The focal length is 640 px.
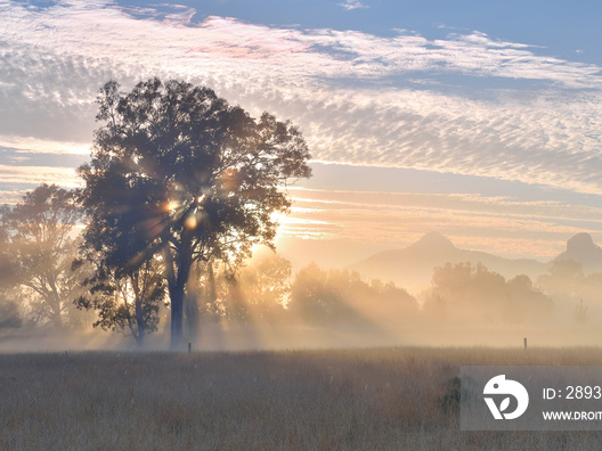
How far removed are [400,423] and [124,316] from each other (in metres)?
33.2

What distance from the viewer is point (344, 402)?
1159 centimetres

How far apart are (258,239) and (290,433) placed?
91.7 ft

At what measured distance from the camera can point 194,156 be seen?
1337 inches

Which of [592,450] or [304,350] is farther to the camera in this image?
[304,350]

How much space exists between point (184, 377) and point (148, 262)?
66.2ft

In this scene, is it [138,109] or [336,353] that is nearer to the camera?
[336,353]

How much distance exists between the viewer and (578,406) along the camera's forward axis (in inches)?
455

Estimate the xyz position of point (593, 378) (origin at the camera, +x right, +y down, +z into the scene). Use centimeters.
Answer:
(664, 349, 1466)

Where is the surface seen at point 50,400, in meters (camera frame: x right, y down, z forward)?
(-4.85, 3.39, 12.16)

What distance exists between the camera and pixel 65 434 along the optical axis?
28.8ft

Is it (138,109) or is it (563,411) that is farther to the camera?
(138,109)

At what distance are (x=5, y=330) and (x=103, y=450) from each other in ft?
232

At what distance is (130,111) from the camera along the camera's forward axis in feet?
118

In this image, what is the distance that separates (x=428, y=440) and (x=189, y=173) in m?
27.3

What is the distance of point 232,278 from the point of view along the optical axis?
38.2 metres

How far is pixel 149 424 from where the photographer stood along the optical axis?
965 centimetres

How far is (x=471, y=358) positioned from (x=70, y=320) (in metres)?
66.6

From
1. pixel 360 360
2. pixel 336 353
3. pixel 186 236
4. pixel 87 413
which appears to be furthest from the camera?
pixel 186 236

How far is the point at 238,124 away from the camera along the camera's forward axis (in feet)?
118

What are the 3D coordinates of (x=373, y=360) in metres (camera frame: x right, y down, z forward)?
(2.24, 4.19, 19.81)

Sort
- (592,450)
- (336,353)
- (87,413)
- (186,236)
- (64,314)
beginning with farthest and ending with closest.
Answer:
(64,314)
(186,236)
(336,353)
(87,413)
(592,450)

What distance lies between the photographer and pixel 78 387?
47.2 ft
